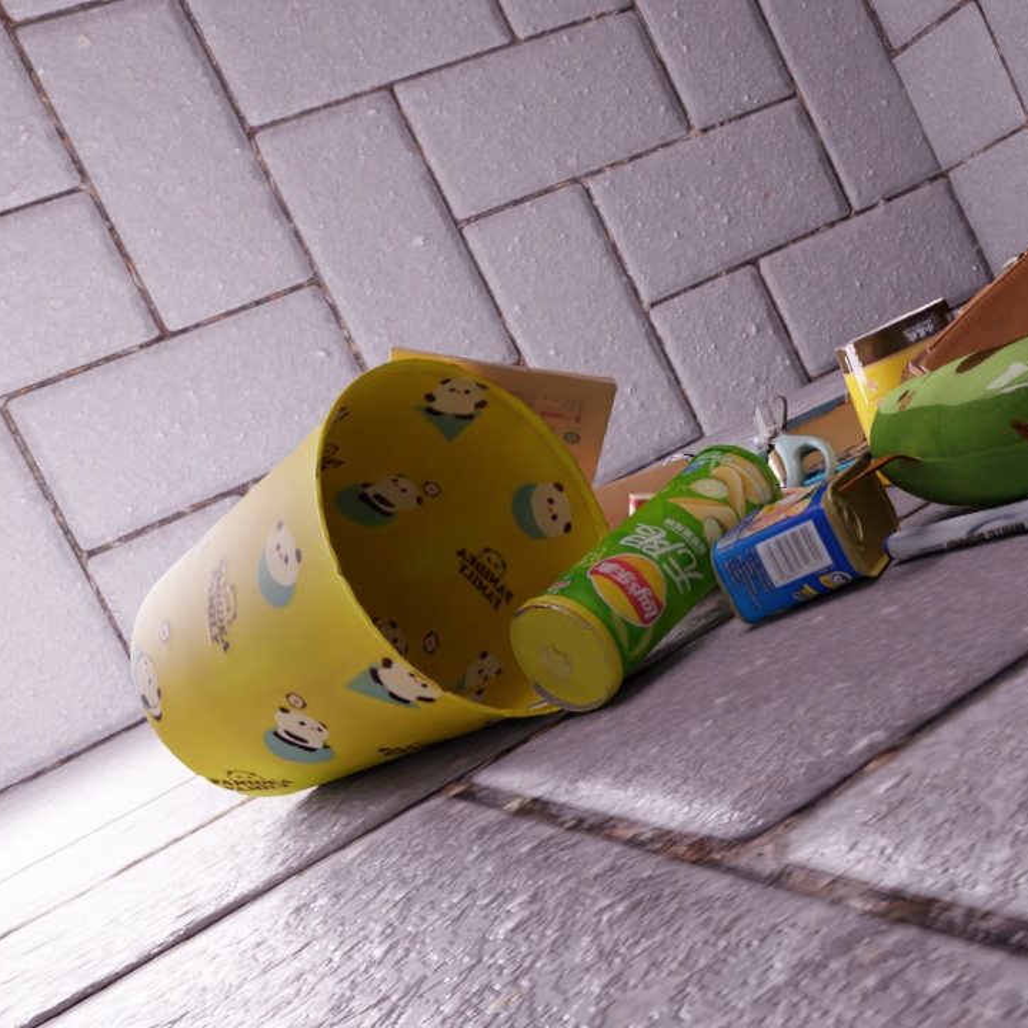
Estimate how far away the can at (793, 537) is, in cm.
76.0
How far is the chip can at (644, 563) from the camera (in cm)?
79.7
